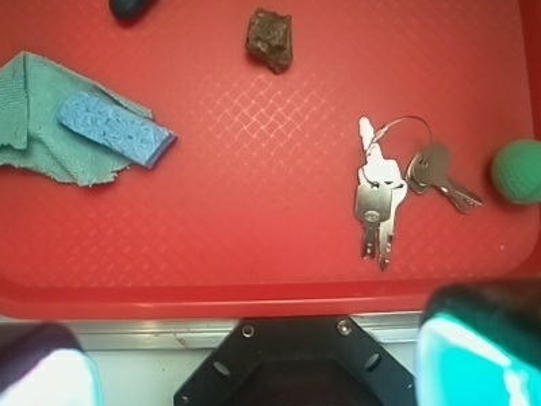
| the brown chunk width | 3 centimetres |
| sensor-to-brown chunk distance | 28 centimetres |
